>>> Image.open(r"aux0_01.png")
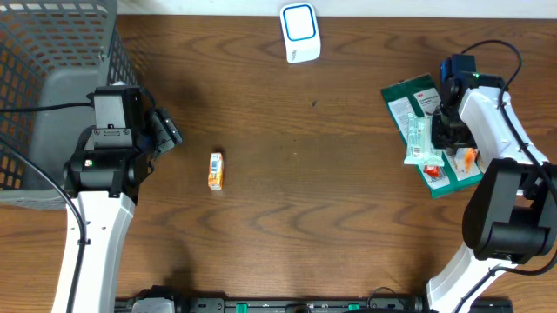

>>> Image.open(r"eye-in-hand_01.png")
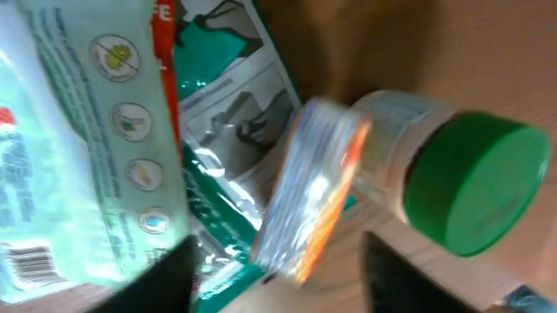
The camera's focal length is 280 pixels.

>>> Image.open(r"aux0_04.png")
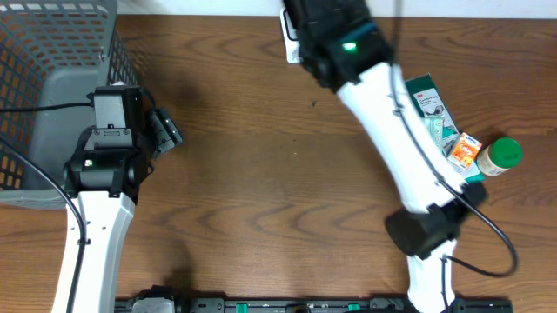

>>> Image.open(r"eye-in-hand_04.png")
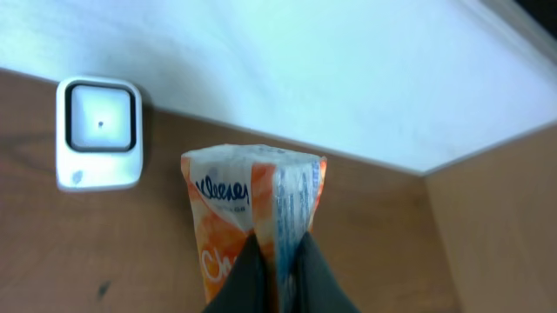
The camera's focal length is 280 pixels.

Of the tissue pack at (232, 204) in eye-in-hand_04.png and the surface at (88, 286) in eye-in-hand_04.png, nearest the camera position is the tissue pack at (232, 204) in eye-in-hand_04.png.
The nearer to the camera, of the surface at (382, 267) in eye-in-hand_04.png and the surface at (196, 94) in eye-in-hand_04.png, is the surface at (196, 94) in eye-in-hand_04.png.
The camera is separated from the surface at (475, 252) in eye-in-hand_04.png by 65.8cm.
